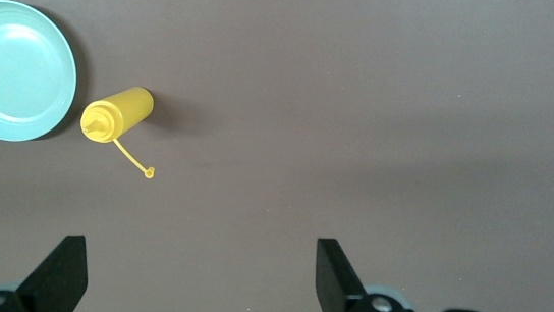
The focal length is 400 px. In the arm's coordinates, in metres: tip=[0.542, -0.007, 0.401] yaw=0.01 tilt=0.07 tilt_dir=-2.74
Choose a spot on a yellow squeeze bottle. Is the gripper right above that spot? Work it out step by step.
Yellow squeeze bottle: pixel (113, 114)
Going straight down, the gripper lands at: (239, 104)
Offset right in the picture ≈ -0.133 m
Offset up in the picture ≈ 0.010 m, ignoring height (the point only appears below the landing spot because of the viewpoint)
Picture right, in the arm's axes = (cos(yaw), sin(yaw)) = (cos(0.01), sin(0.01)) = (1.000, 0.010)
Picture up, in the arm's axes = (-sin(yaw), cos(yaw)) = (-0.010, 1.000)
Move = offset right * picture right + offset up * picture up = -0.133 * (1.000, 0.010) + 0.010 * (-0.010, 1.000) = (-0.133, 0.009) m
Goal = tip + move = (0.542, -0.007) + (-0.133, 0.009) = (0.409, 0.002) m
Distance to move = sqrt((-0.133)^2 + 0.009^2) = 0.133 m
Lined up (within 0.02 m)? 0.133 >= 0.02, so no
